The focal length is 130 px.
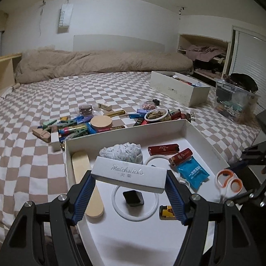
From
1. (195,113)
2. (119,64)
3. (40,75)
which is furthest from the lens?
(119,64)

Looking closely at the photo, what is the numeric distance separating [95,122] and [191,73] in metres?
1.504

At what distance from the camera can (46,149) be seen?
10.16 inches

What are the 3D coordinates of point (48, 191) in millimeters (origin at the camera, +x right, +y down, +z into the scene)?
(-150, 103, 169)

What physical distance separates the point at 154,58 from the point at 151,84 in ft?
2.015

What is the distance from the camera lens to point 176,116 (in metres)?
0.463

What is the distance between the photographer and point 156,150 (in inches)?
11.05

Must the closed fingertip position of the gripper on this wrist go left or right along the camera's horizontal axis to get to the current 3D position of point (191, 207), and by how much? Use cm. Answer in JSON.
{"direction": "right", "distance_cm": 4.4}

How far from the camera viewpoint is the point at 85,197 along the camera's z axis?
8.2cm

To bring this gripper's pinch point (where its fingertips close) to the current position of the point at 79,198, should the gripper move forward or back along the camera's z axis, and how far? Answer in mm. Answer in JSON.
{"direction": "back", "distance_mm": 57}

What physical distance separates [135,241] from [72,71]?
45.26 inches

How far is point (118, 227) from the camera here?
156mm

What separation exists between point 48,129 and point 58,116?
110mm

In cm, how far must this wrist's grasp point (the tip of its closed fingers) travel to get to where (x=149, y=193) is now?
11.2

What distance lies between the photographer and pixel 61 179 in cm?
20.0

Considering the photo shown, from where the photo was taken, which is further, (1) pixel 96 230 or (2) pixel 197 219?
(1) pixel 96 230

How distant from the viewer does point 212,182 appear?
9.49 inches

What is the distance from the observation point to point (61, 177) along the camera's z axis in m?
0.204

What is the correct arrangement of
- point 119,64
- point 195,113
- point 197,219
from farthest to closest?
1. point 119,64
2. point 195,113
3. point 197,219

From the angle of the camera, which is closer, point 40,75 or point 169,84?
point 169,84

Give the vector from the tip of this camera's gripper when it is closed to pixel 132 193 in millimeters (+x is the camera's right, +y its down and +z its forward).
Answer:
(5, 53, 54)

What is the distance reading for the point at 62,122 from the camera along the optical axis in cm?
33.5

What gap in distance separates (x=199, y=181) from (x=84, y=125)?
335 mm

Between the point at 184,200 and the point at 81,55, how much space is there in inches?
50.45

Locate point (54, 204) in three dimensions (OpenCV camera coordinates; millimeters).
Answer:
(-49, 44, 58)

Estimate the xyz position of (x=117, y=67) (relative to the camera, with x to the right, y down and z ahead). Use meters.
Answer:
(-0.137, -0.606, 1.036)
